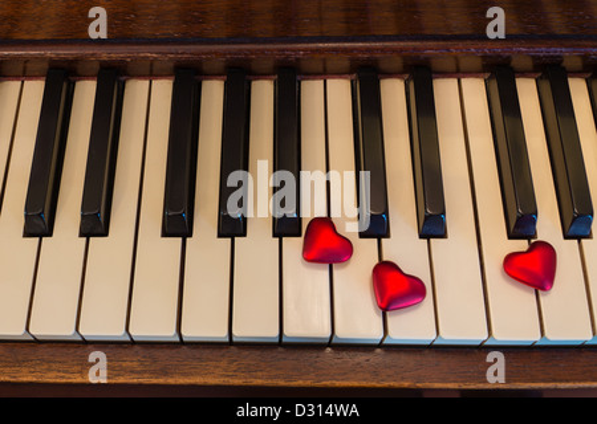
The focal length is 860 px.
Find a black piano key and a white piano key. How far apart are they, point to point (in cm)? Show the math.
Black piano key: at (565, 153), depth ≈ 40.6 cm
White piano key: at (492, 229), depth ≈ 40.0 cm
Offset in the image plane ≈ 5.1 cm
Depth offset = 40.6 - 40.0 = 0.6 cm
Straight-line distance = sqrt(offset in the image plane^2 + depth offset^2) = sqrt(5.1^2 + 0.6^2) = 5.1 cm
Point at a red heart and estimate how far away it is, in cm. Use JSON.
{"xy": [533, 265], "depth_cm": 38.4}
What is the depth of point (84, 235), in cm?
39.9
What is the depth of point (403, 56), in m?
0.418
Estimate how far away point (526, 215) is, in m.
0.393
